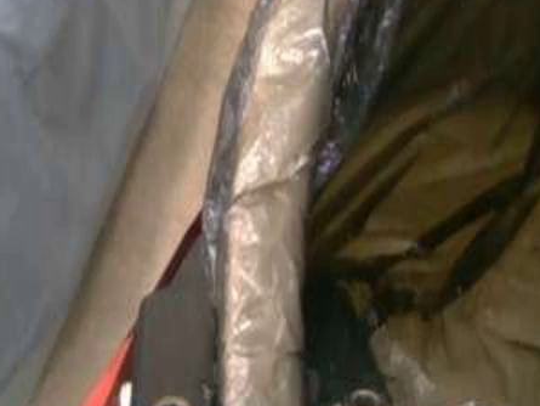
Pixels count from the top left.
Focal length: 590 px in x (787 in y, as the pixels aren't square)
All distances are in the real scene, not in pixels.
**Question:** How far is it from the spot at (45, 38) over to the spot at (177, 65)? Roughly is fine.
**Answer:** 40 centimetres

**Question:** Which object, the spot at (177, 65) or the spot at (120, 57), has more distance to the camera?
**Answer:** The spot at (177, 65)

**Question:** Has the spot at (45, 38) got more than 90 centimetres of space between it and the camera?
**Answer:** No

